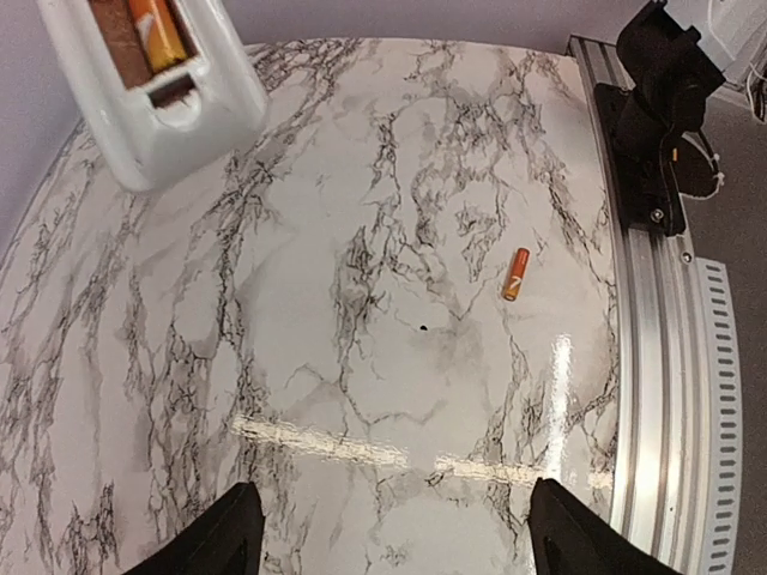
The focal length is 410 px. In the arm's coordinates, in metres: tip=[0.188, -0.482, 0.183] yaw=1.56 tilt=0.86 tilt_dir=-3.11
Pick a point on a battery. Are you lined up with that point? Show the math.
Battery: pixel (156, 30)
Going straight down, the gripper lands at: (412, 486)
Offset right in the image: about -0.056 m
Offset up in the image: about 0.107 m
Image right, in the arm's axes = (cos(yaw), sin(yaw)) = (cos(1.56), sin(1.56)) = (0.011, 1.000)
Image up, in the arm's axes = (-sin(yaw), cos(yaw)) = (-1.000, 0.011)
Move = offset right * image right + offset up * image up = -0.056 * (0.011, 1.000) + 0.107 * (-1.000, 0.011) = (-0.108, -0.055) m
Target = tip + move = (0.188, -0.482) + (-0.108, -0.055) = (0.080, -0.537) m
Distance to move = sqrt((-0.108)^2 + (-0.055)^2) = 0.121 m
Lined up (within 0.02 m)? 0.121 >= 0.02, so no
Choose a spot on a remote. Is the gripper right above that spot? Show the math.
Remote: pixel (179, 84)
Going straight down, the gripper lands at: (412, 486)
Offset right in the image: about -0.050 m
Offset up in the image: about 0.095 m
Image right, in the arm's axes = (cos(yaw), sin(yaw)) = (cos(1.56), sin(1.56)) = (0.011, 1.000)
Image up, in the arm's axes = (-sin(yaw), cos(yaw)) = (-1.000, 0.011)
Move = offset right * image right + offset up * image up = -0.050 * (0.011, 1.000) + 0.095 * (-1.000, 0.011) = (-0.096, -0.049) m
Target = tip + move = (0.188, -0.482) + (-0.096, -0.049) = (0.092, -0.531) m
Distance to move = sqrt((-0.096)^2 + (-0.049)^2) = 0.108 m
Lined up (within 0.02 m)? 0.108 >= 0.02, so no
